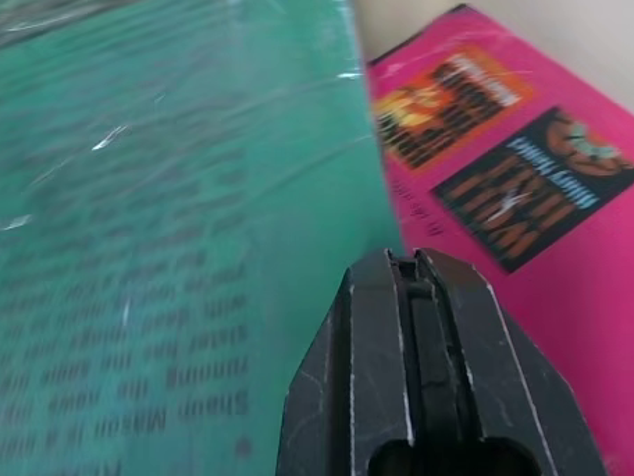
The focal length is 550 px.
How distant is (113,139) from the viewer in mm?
150

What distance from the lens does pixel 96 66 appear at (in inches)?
6.68

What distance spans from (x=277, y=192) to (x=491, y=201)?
62 mm

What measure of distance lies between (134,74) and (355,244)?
0.095 m

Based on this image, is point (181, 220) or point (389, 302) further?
point (181, 220)

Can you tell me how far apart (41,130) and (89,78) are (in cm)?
2.1

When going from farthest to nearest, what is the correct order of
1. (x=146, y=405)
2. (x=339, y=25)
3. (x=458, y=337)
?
1. (x=339, y=25)
2. (x=146, y=405)
3. (x=458, y=337)

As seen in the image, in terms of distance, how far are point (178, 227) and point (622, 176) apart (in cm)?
11.6

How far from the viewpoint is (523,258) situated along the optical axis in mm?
137

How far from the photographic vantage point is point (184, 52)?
0.160 meters

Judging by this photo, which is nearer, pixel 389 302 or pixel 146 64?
pixel 389 302

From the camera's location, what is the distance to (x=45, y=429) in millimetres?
112

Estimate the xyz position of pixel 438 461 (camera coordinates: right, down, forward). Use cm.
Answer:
(1.4, 2.5, 6.1)

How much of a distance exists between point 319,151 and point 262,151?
0.047 ft

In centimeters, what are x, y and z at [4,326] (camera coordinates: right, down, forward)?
(-7.2, 2.0, 13.0)

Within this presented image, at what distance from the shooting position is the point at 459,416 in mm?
61

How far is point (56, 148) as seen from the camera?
0.510ft

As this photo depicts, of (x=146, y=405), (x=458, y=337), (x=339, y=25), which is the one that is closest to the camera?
(x=458, y=337)

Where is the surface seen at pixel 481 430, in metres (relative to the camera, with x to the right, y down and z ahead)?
(0.018, 0.020, 0.058)

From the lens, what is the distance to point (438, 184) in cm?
15.3

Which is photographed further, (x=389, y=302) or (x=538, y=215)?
(x=538, y=215)

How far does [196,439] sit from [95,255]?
0.176 ft

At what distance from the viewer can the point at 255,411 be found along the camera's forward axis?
0.101 metres
